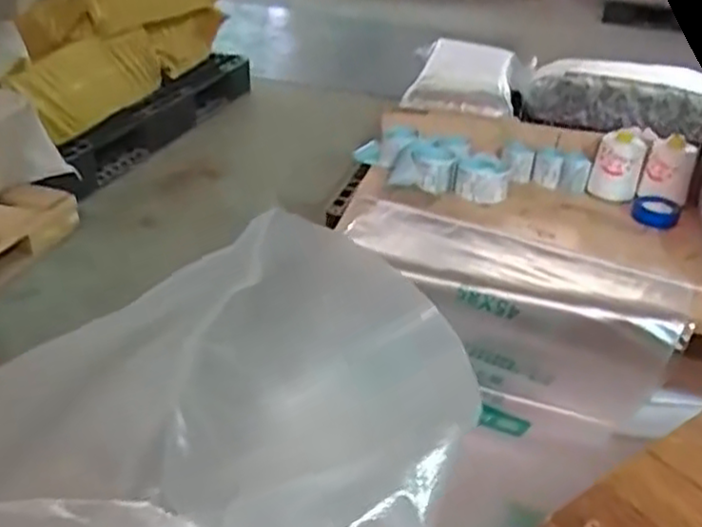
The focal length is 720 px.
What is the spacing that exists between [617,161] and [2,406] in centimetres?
110.6

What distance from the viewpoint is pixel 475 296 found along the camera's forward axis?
3.108 ft

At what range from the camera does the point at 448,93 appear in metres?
2.700

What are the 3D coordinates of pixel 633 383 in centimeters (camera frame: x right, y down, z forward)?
(37.0, 15.7, 93.4)

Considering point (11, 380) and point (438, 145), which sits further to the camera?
point (438, 145)

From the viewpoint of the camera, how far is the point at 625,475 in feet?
1.404

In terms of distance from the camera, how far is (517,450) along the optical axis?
931 millimetres

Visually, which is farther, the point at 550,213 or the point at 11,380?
the point at 550,213

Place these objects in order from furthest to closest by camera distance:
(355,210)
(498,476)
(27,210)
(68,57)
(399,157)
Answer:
(68,57) > (27,210) > (399,157) > (355,210) > (498,476)

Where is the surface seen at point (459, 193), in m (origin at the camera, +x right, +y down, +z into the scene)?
(0.181, -0.116, 1.190)

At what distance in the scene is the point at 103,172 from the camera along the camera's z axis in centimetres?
231.9

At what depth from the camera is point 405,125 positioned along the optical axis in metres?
1.298

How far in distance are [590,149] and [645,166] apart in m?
0.101

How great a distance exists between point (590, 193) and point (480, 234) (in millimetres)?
292

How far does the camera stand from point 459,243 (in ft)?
3.465

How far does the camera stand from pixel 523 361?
984 millimetres

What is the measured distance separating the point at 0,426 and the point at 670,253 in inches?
40.86

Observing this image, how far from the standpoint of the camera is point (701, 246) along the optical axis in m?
1.136

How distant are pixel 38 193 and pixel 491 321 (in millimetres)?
1353

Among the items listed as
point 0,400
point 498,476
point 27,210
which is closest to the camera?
point 0,400

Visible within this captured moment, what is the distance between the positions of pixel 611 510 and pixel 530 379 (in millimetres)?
595

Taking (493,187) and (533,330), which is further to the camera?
(493,187)

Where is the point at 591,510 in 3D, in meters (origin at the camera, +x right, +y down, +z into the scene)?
(0.136, 0.139, 0.404)
